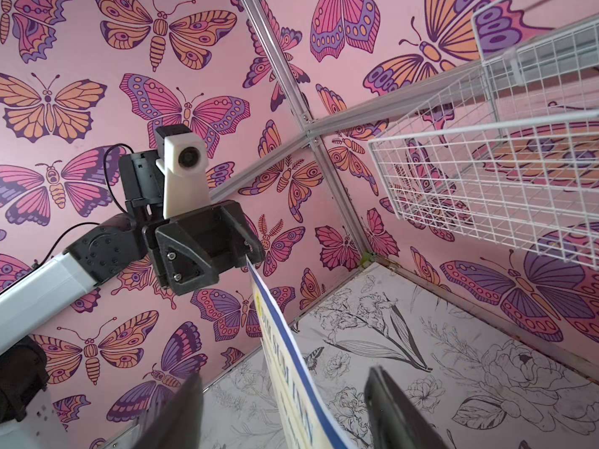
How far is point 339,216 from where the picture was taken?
88.2 cm

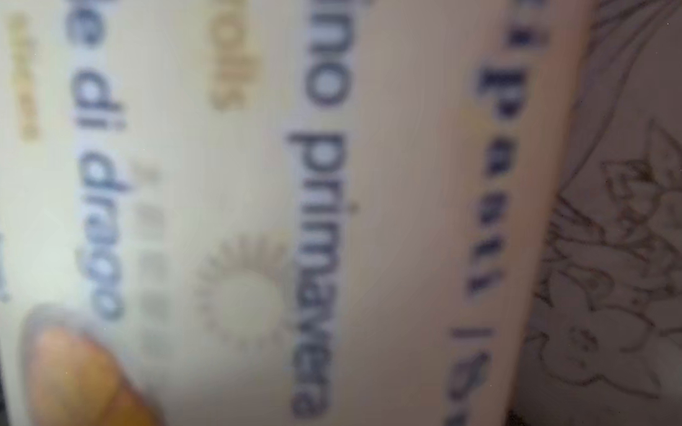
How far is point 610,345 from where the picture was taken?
8.8 cm

